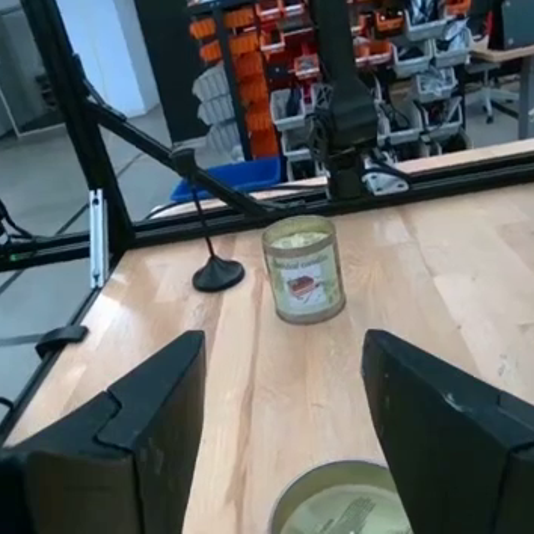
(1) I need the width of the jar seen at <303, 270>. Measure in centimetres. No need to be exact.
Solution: ~7 centimetres.
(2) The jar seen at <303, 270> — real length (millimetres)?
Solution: ~111 millimetres.
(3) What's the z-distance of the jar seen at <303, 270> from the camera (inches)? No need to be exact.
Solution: ~19 inches.
